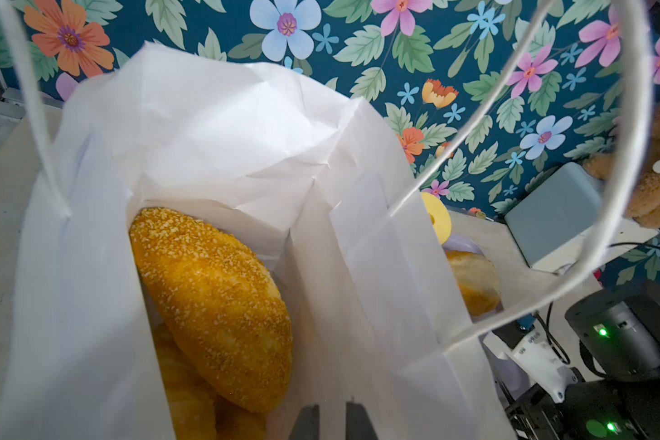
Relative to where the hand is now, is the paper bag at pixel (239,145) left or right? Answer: left
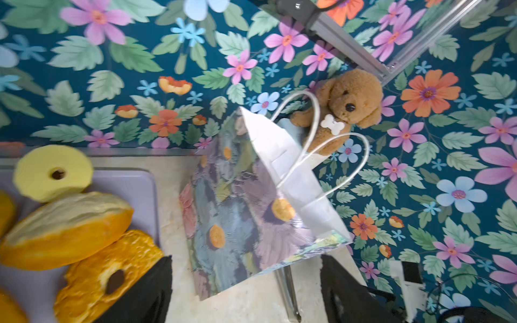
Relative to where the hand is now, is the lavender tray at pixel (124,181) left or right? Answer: left
